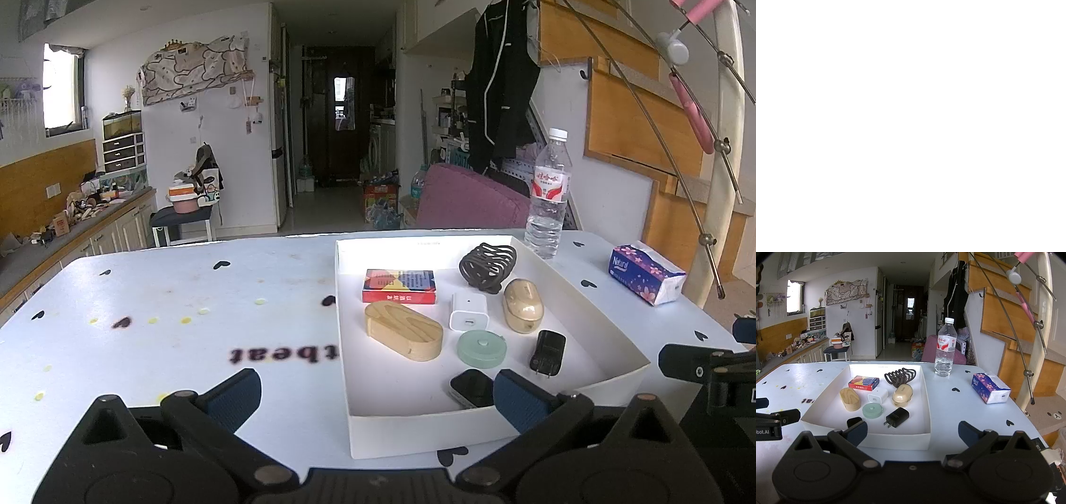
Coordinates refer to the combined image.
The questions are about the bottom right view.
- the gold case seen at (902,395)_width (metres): 0.04
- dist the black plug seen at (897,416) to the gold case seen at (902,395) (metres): 0.07
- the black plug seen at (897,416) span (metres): 0.05
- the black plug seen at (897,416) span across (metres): 0.03
